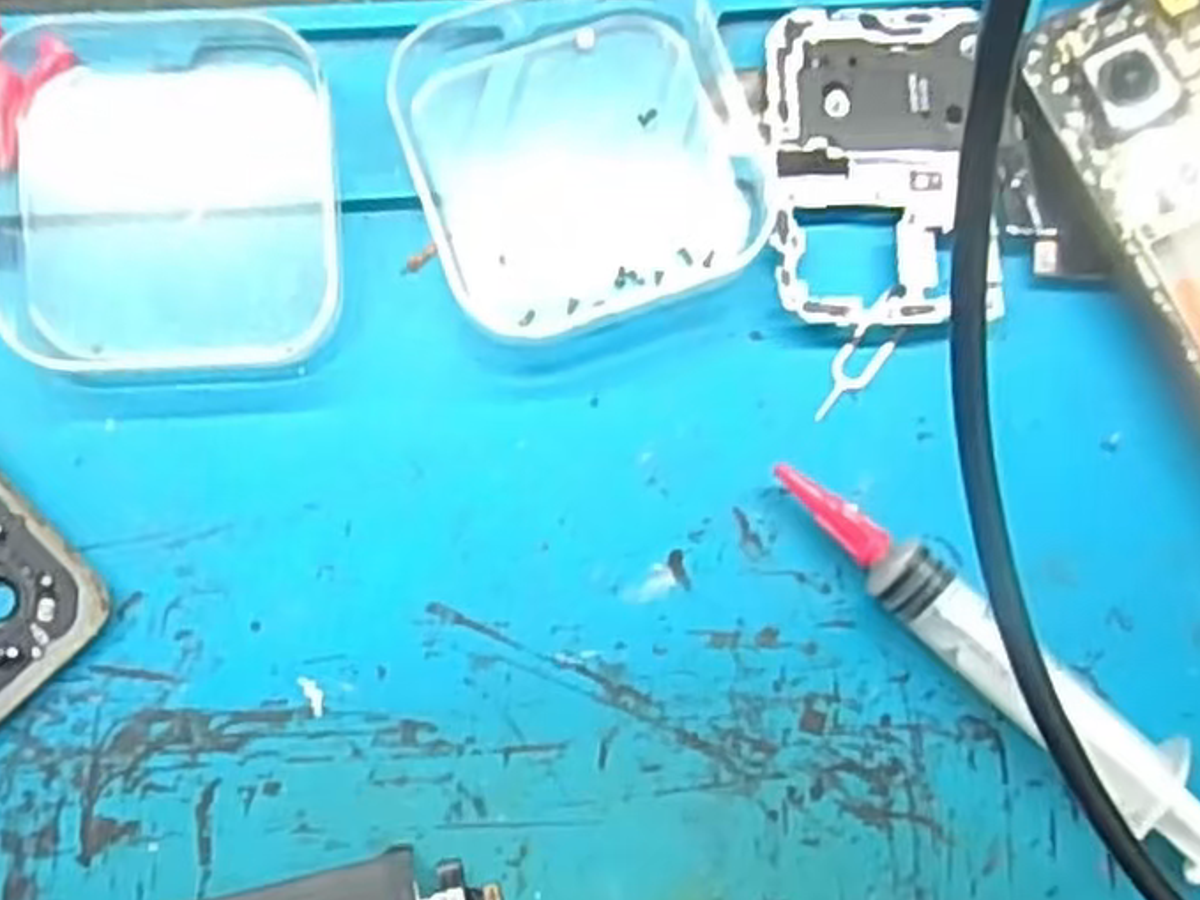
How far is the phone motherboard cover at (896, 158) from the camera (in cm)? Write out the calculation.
Edge pixels: (872, 8), (858, 336)
True span ~ 6.5 cm
Span in pixels = sqrt((872 - 858)**2 + (336 - 8)**2) = 328 px
Focal length ~ 1170 px
Distance = focal length * true span / span in pixels = 1170 * 6.5 / 328 = 23.2 cm
